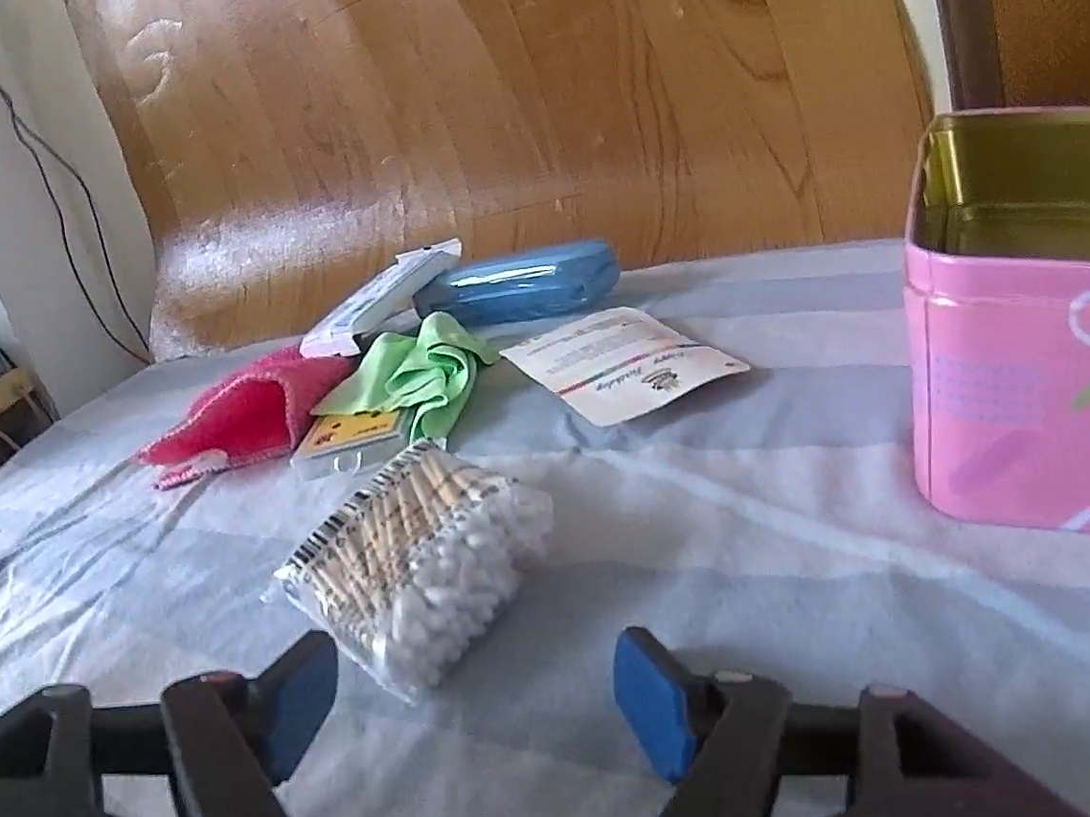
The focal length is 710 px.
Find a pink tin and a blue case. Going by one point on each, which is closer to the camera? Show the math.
Pink tin: pixel (1055, 404), depth ≈ 12.1 cm
Blue case: pixel (560, 279), depth ≈ 36.2 cm
Compare the depths: 12.1 < 36.2
Closer to the camera: pink tin
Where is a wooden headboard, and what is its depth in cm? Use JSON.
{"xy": [342, 67], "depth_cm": 44.0}
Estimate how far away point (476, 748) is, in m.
0.155
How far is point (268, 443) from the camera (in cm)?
33.7
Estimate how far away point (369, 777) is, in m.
0.157
